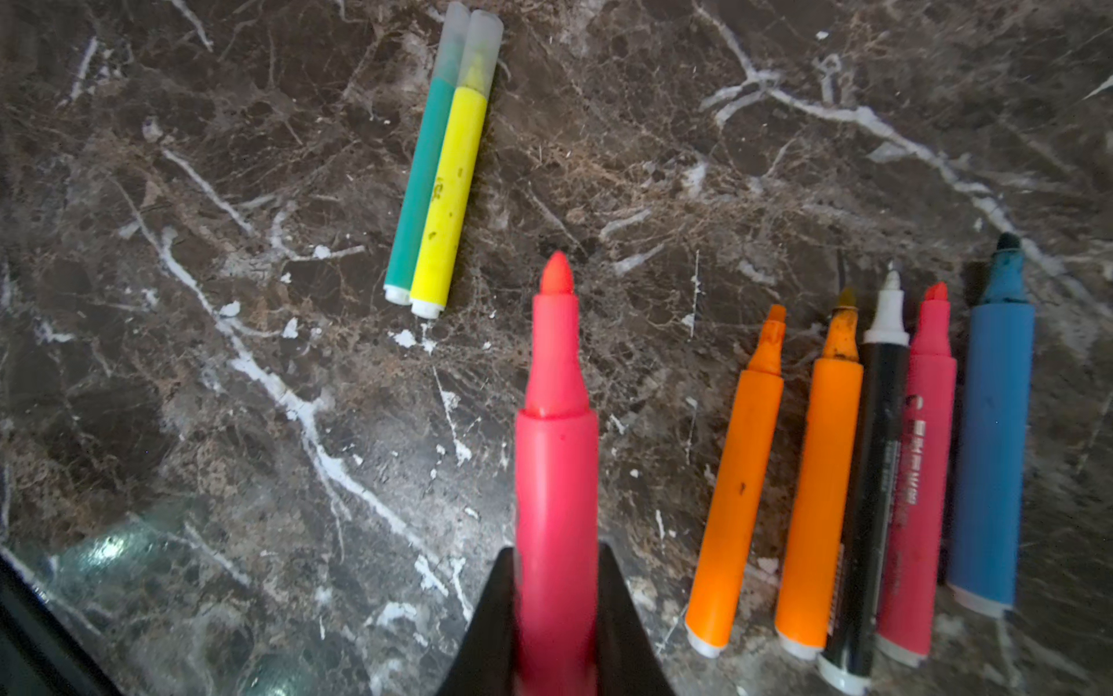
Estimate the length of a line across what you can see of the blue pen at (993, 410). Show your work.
True span ≈ 12.3 cm
Edge pixels: (979, 612), (1006, 233)
Span in the image = √((1006 - 979)² + (612 - 233)²) = 380 px
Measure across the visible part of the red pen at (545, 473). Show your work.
True span ≈ 1.4 cm
Edge pixels: (515, 473), (597, 473)
Span in the image = 597 - 515 = 82 px
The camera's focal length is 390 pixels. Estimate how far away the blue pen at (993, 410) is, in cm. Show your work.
Depth = focal length · true span / span in the image = 390 · 12.3 / 380 = 12.6 cm
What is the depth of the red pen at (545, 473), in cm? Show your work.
Depth = focal length · true span / span in the image = 390 · 1.4 / 82 = 6.7 cm
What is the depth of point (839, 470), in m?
0.138
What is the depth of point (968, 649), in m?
0.138
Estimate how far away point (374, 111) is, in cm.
20.1
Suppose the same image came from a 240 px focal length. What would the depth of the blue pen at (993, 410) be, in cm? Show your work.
Depth = focal length · true span / span in the image = 240 · 12.3 / 380 = 7.8 cm
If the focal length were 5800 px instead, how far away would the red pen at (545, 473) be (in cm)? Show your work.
Depth = focal length · true span / span in the image = 5800 · 1.4 / 82 = 99.0 cm
